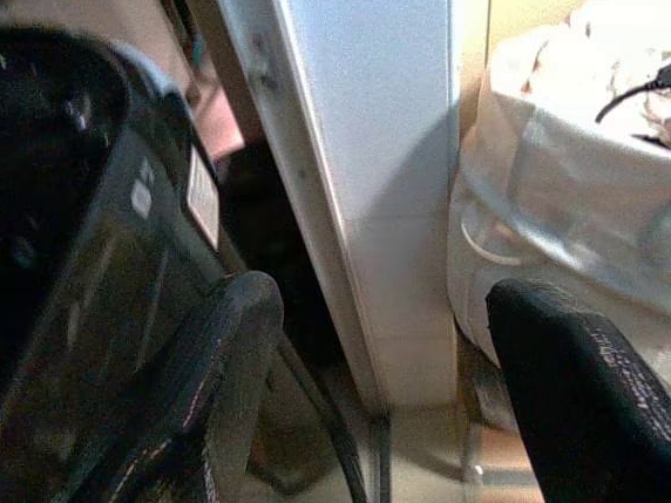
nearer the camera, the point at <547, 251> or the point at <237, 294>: The point at <237, 294>.
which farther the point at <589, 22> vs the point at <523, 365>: The point at <589, 22>.
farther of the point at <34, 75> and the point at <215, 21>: The point at <215, 21>.
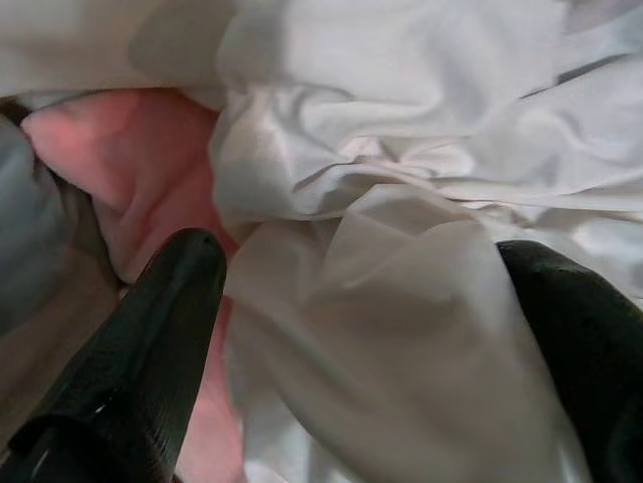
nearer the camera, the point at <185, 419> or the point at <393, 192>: The point at <185, 419>.
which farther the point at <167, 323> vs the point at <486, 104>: The point at <486, 104>.
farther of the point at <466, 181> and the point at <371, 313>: The point at <466, 181>.
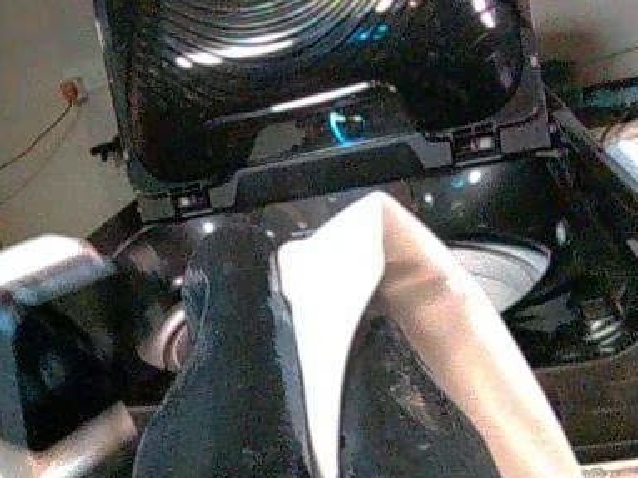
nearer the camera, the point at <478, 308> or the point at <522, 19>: The point at <478, 308>.
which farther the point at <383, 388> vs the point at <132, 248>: The point at <132, 248>.
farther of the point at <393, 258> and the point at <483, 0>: The point at <483, 0>.
